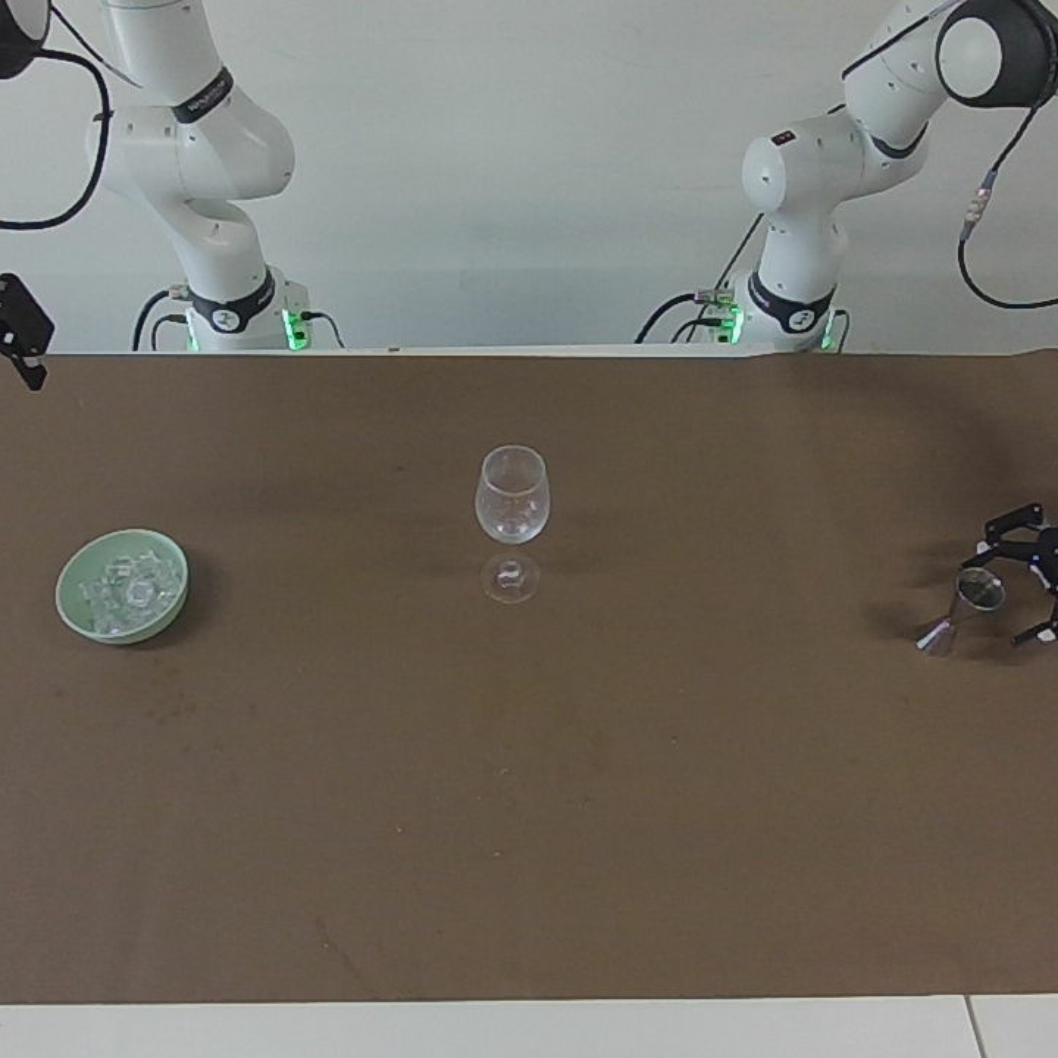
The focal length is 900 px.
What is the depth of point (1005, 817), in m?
0.883
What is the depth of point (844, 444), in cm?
115.9
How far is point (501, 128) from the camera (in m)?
1.628
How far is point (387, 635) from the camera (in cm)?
99.1
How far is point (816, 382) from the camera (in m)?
1.220
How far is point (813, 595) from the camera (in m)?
1.030
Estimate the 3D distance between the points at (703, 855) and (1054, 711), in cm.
41.8
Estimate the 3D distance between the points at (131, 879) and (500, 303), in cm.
142.9
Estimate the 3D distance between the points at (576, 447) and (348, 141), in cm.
86.5
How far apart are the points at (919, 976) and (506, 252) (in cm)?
148.2
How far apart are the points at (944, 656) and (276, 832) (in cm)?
72.3
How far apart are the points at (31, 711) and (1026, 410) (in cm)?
126.2
